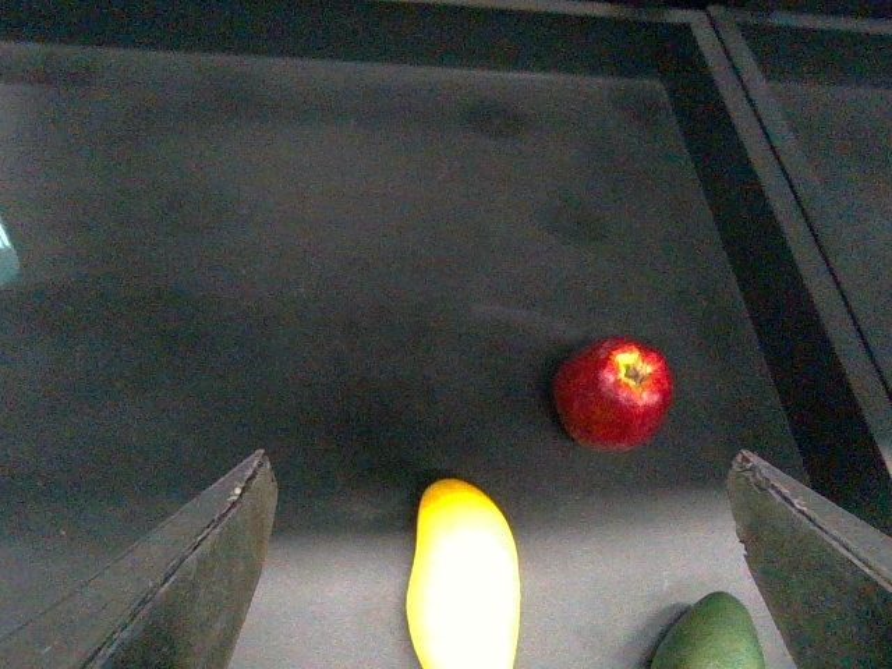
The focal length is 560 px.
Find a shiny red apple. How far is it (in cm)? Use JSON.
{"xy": [613, 395], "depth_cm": 33.2}
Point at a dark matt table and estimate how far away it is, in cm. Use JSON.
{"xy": [350, 279], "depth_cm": 43.5}
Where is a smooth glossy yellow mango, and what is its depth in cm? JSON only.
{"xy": [463, 577], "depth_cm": 29.5}
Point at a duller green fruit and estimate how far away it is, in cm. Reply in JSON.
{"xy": [711, 634], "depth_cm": 30.3}
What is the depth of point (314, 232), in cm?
45.4
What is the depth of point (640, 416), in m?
0.331
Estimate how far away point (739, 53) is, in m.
0.544
